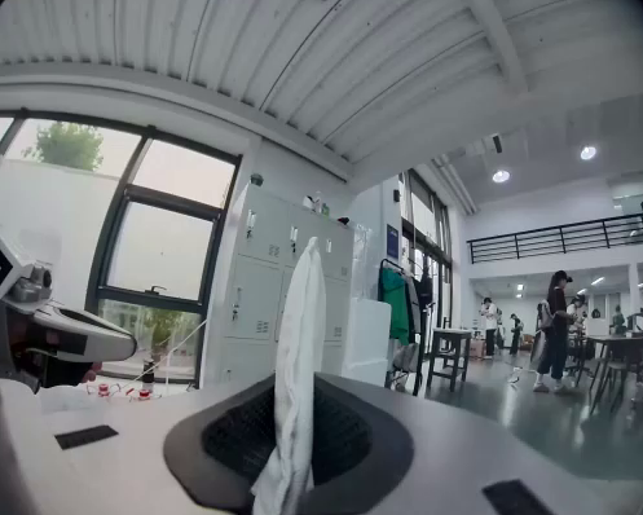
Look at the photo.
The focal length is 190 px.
is the spot at column 120, row 188 nearer to camera compared to the spot at column 206, row 109
(yes/no)
Yes.
The spot at column 264, row 425 is it farther from camera than the spot at column 150, row 331? (yes/no)
No.
Taking depth into account, what's the distance between the spot at column 264, row 425 and the spot at column 150, row 331? Report lengths in m. Reply in plain English.
The distance is about 1.82 meters.
Is the spot at column 454, row 157 less than 1.8 meters from the camera? (yes/no)
No.
